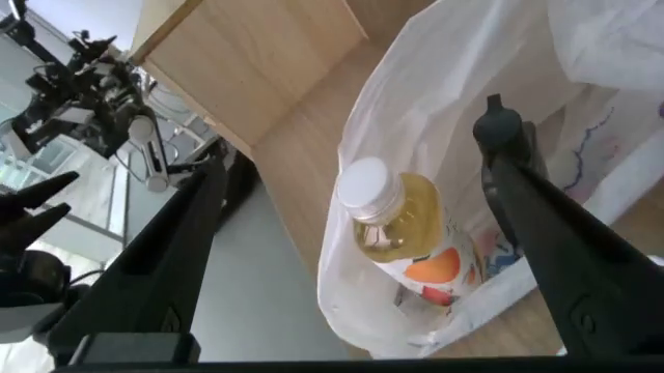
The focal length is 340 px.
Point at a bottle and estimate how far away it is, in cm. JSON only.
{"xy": [411, 238], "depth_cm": 23.5}
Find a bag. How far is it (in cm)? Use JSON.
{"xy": [471, 52], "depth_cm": 24.3}
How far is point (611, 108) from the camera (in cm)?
27.9
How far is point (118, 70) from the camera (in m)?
1.496
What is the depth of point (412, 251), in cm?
24.1
